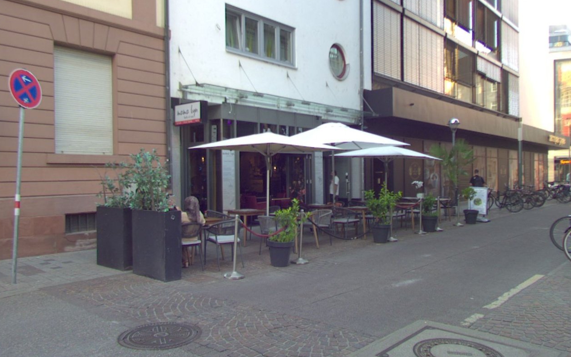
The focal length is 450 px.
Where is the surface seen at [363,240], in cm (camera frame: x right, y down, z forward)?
(185, 142, 1077)

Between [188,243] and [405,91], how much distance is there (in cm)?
1557

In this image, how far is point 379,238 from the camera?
1031 centimetres

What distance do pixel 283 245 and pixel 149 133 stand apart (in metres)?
4.66

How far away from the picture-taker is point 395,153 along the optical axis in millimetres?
12555

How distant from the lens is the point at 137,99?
1012 cm

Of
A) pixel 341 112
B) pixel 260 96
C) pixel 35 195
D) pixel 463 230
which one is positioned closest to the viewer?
pixel 35 195

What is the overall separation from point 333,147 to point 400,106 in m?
6.12

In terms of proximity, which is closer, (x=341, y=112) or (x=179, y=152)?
(x=179, y=152)

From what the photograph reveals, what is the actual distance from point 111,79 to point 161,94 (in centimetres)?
119

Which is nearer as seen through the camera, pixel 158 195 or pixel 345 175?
pixel 158 195

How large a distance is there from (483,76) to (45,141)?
25530 millimetres

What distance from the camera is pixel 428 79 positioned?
21.1m

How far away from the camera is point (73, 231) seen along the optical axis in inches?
363

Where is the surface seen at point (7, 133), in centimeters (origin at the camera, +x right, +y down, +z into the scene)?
(-507, -80, 816)

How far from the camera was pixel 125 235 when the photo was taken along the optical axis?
7.22 m

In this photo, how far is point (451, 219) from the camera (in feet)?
50.6

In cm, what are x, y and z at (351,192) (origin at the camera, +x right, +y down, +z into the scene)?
(248, 50, 1712)

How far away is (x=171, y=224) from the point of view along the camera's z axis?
21.6ft

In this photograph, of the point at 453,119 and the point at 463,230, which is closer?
the point at 463,230

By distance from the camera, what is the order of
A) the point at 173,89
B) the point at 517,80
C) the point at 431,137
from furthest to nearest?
the point at 517,80, the point at 431,137, the point at 173,89

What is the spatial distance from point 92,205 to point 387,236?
6.43 metres

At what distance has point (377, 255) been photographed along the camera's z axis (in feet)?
29.6
